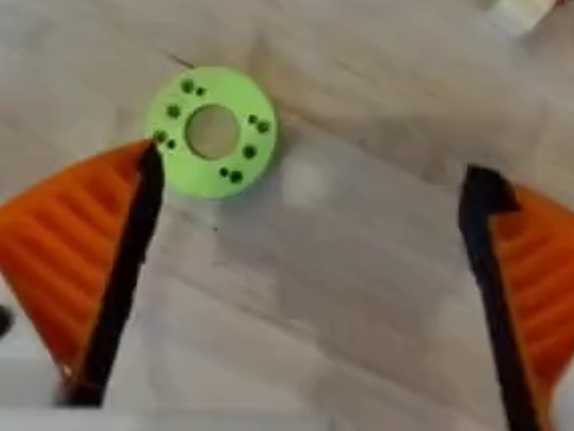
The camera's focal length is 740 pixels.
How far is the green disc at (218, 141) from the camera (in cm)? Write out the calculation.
Real size ≈ 8.7 cm
Endpoints: (188, 71), (239, 189)
Size in the image = √((239 − 188)² + (189 − 71)²) = 129 px
Distance = focal length × real size ÷ size in the image = 740 × 8.7 ÷ 129 = 49.9 cm
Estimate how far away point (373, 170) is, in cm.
52.1
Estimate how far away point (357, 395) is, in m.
0.514
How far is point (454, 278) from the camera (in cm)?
52.2
